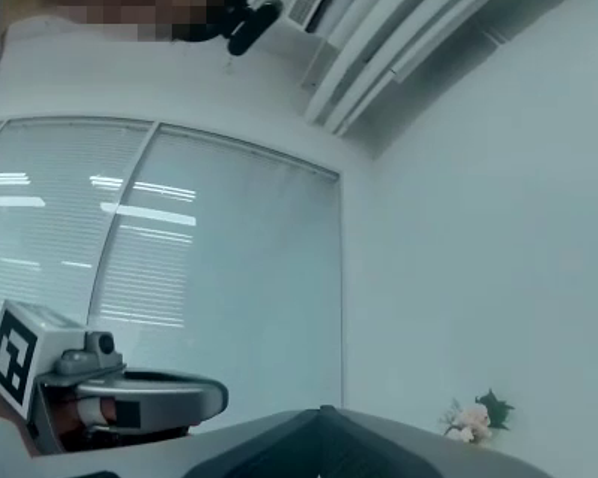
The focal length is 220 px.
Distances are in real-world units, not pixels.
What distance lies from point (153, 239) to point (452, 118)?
1505mm

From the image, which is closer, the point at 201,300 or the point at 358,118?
the point at 201,300

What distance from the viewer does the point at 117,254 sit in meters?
0.788

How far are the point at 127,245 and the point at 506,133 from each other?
1.581 m

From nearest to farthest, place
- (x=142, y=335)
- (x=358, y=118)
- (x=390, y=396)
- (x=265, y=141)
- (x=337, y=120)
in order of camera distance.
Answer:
(x=142, y=335) < (x=390, y=396) < (x=265, y=141) < (x=337, y=120) < (x=358, y=118)

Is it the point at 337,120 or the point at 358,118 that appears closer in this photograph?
the point at 337,120

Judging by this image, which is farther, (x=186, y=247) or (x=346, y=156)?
(x=346, y=156)

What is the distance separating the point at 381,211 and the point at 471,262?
2.279ft

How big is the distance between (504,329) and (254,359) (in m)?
0.922

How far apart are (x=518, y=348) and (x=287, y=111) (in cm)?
171.4

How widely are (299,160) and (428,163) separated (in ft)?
2.285

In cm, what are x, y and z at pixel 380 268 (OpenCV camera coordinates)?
(45.1, 15.1, 119.7)

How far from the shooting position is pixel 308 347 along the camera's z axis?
88.8cm

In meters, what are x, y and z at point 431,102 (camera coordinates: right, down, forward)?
(0.748, -0.855, 1.180)

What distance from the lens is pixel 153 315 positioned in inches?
29.27

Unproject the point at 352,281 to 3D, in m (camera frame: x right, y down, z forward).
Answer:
(0.265, 0.208, 1.092)

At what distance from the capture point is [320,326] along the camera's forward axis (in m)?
0.947

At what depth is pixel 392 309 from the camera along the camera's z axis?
1026mm

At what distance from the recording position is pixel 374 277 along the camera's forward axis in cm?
115.4

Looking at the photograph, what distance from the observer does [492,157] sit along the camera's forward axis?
0.752 metres

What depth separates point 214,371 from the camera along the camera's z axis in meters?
0.727

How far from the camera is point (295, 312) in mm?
937

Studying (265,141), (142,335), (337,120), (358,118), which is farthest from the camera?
(358,118)
